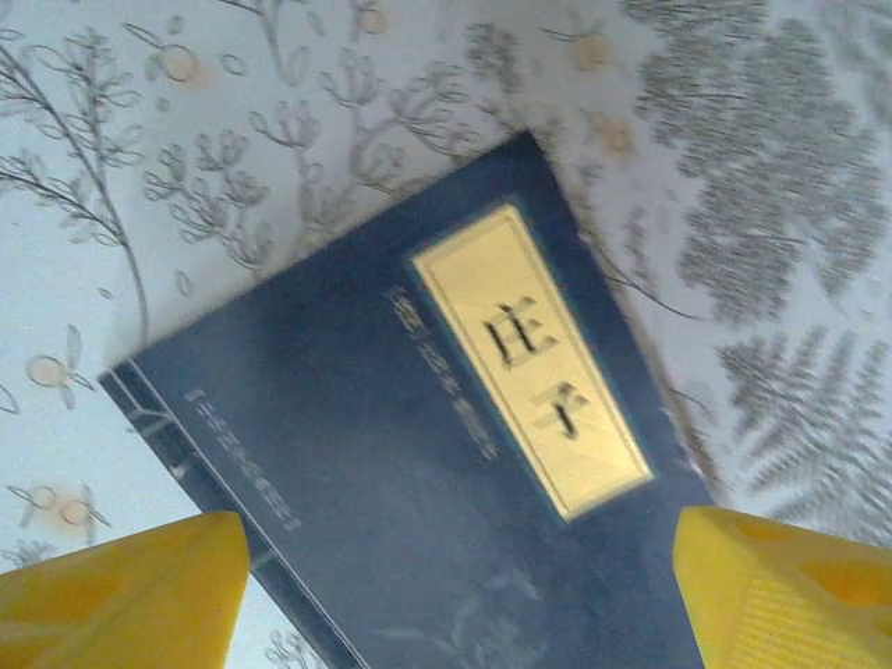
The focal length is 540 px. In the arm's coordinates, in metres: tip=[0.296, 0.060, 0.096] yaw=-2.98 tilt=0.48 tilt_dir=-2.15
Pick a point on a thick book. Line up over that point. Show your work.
Thick book: at (428, 421)
Going straight down, the gripper lands at: (384, 436)
Gap right in the image ≈ 0.012 m
Gap up in the image ≈ 0.004 m
Image right, in the arm's axes = (cos(yaw), sin(yaw)) = (cos(-2.98), sin(-2.98)) = (-0.987, -0.161)
Image up, in the arm's axes = (-sin(yaw), cos(yaw)) = (0.161, -0.987)
Move = gap right × image right + gap up × image up = 0.012 × (-0.987, -0.161) + 0.004 × (0.161, -0.987) = (-0.011, -0.006) m
Goal = tip + move = (0.296, 0.060) + (-0.011, -0.006) = (0.285, 0.054) m
Distance to move = √((-0.011)² + (-0.006)²) = 0.013 m
Lined up already (within 0.02 m)? 0.013 < 0.02, so yes
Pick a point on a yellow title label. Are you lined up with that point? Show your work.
Yellow title label: at (488, 279)
Going straight down, the gripper lands at: (384, 436)
Gap right in the image ≈ 0.027 m
Gap up in the image ≈ 0.044 m
Image right, in the arm's axes = (cos(yaw), sin(yaw)) = (cos(-2.98), sin(-2.98)) = (-0.987, -0.161)
Image up, in the arm's axes = (-sin(yaw), cos(yaw)) = (0.161, -0.987)
Move = gap right × image right + gap up × image up = 0.027 × (-0.987, -0.161) + 0.044 × (0.161, -0.987) = (-0.020, -0.048) m
Goal = tip + move = (0.296, 0.060) + (-0.020, -0.048) = (0.276, 0.012) m
Distance to move = √((-0.020)² + (-0.048)²) = 0.052 m
Lined up (within 0.02 m)? 0.052 ≥ 0.02, so no
